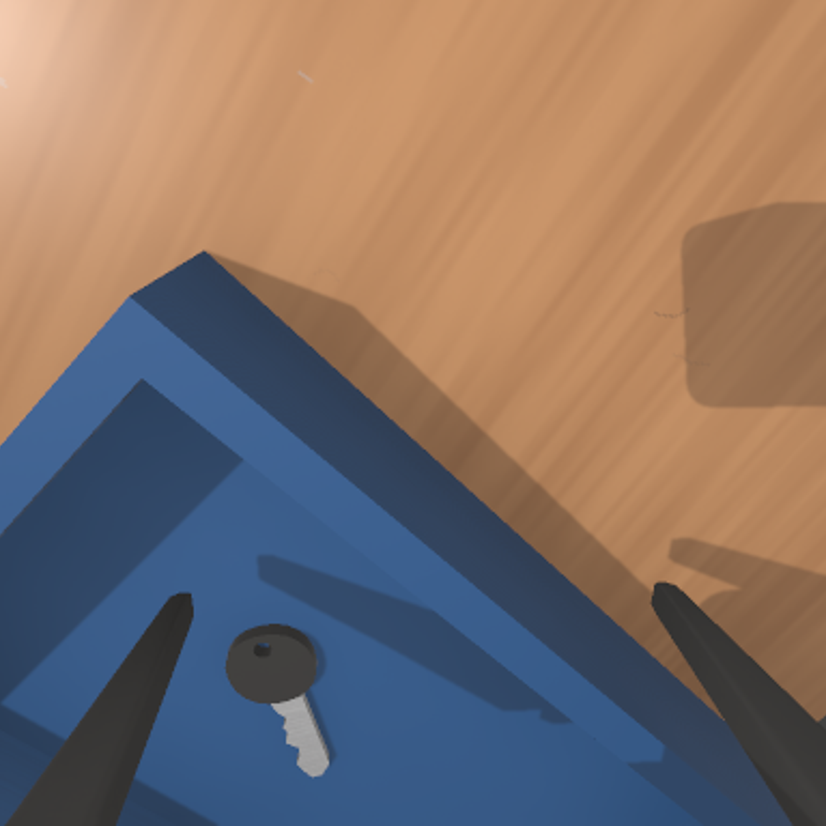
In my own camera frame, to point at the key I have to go down.
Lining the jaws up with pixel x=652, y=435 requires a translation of 1.9 in to the right and 0.8 in up.
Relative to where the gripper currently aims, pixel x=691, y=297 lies 2.0 in to the right and 1.9 in up.
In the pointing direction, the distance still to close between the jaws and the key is 0.6 in.
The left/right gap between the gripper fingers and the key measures 1.2 in to the left.
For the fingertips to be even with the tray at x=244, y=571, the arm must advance 0.7 in.
